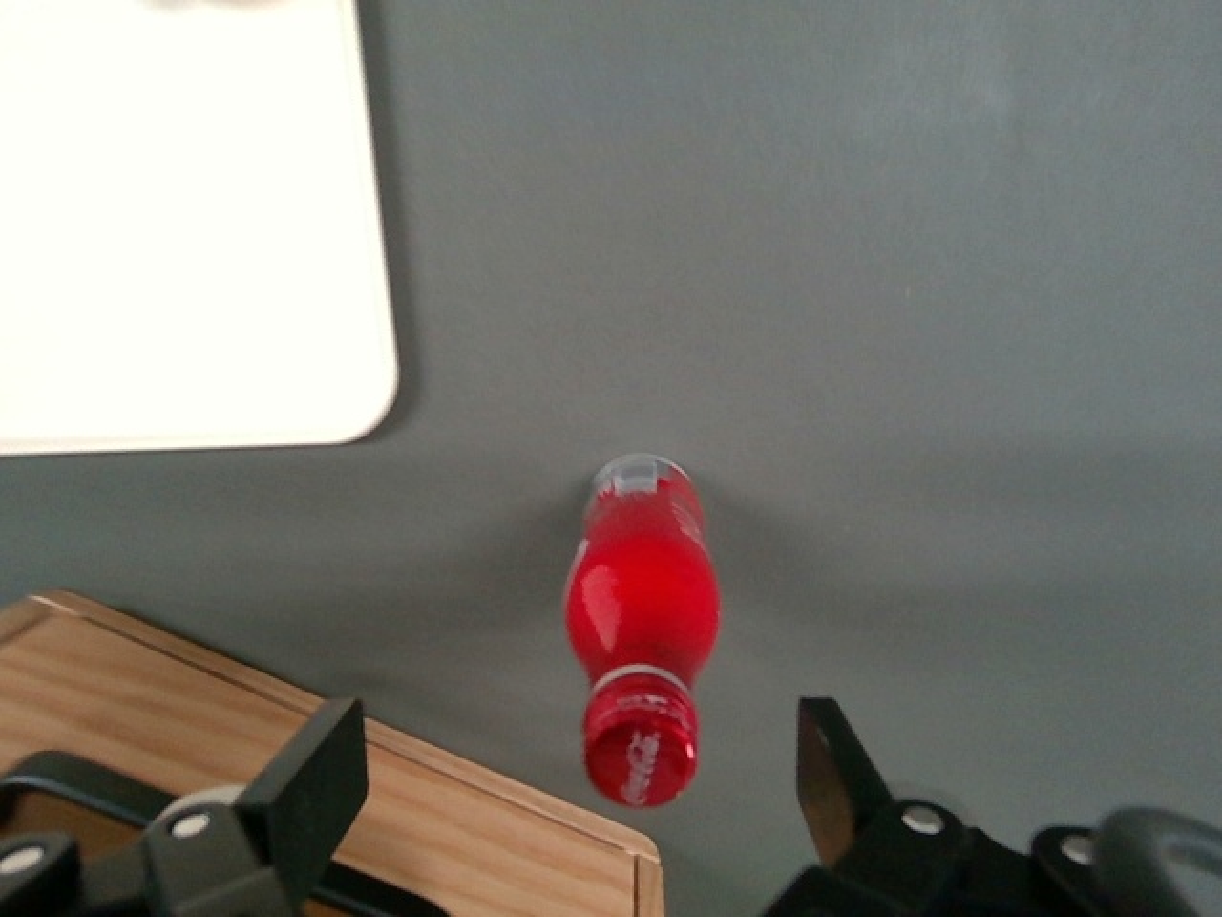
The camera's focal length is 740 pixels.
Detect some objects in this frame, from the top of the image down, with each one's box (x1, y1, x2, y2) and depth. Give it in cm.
white tray: [0, 0, 397, 453]; 31.3 cm
red plastic bottle: [565, 455, 720, 806]; 21.4 cm

